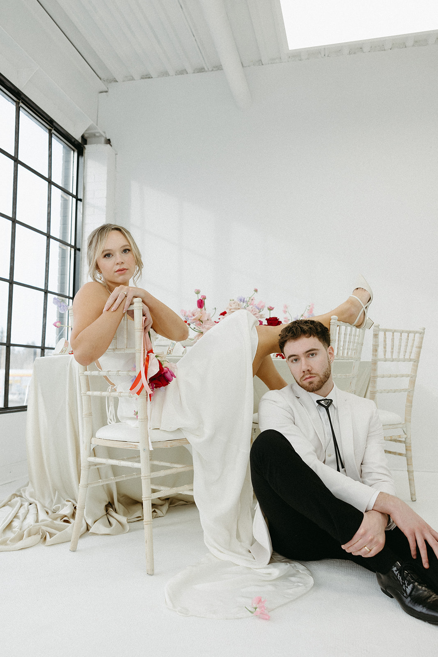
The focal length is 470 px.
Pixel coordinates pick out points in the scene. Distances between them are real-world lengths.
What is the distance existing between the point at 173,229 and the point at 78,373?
2.68 m

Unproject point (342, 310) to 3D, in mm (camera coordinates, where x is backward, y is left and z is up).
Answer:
(-2473, -647, 96)

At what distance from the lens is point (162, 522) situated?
2176 millimetres

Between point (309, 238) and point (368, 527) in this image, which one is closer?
point (368, 527)

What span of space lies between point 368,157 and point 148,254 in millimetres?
2243

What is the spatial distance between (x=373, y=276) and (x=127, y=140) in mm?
2799

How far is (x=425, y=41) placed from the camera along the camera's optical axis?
4.15 meters

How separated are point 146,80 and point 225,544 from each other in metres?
4.63

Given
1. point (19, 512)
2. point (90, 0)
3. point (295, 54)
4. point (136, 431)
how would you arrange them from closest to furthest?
point (136, 431)
point (19, 512)
point (90, 0)
point (295, 54)

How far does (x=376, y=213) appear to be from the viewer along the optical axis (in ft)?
13.8

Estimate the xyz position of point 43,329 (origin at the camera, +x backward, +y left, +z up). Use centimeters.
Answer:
(-389, 145, -1)

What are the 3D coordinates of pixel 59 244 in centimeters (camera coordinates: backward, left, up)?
(-434, 147, 77)

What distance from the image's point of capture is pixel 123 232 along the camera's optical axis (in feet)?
6.46

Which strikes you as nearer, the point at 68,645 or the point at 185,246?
the point at 68,645

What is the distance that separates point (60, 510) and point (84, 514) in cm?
31

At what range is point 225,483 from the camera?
170cm

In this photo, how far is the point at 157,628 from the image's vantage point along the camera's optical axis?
4.03ft

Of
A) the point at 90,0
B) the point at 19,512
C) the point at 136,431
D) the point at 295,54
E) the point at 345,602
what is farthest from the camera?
the point at 295,54

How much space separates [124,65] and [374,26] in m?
2.57

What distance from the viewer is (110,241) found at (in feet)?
6.32

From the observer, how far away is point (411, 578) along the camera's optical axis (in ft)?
4.19

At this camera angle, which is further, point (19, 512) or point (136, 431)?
point (19, 512)
